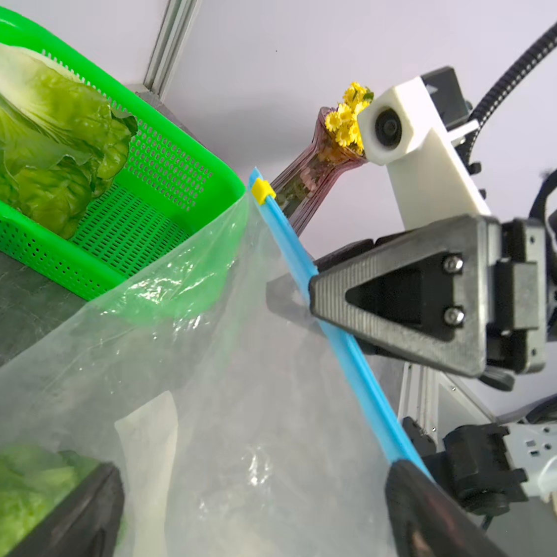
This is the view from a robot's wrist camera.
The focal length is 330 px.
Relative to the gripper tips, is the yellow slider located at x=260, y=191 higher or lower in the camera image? higher
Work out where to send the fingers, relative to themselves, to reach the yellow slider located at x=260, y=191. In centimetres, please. right: 1, up: 5, forward: 12
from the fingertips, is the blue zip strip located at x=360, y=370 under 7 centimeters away yes
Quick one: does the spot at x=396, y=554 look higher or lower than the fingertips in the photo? lower
